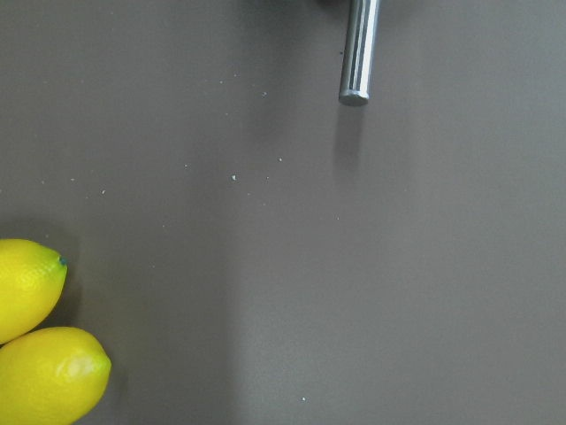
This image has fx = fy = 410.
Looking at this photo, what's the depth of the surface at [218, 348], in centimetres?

Its depth is about 31.0 centimetres.

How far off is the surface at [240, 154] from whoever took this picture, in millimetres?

That's 304 millimetres.

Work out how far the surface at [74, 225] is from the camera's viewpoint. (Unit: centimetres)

It's 30.6 centimetres away.

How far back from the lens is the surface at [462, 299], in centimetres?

The camera is 30.9 centimetres from the surface at [462, 299].

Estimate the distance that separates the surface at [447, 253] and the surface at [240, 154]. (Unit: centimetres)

It comes to 17.2 centimetres.

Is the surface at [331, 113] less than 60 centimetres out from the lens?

yes

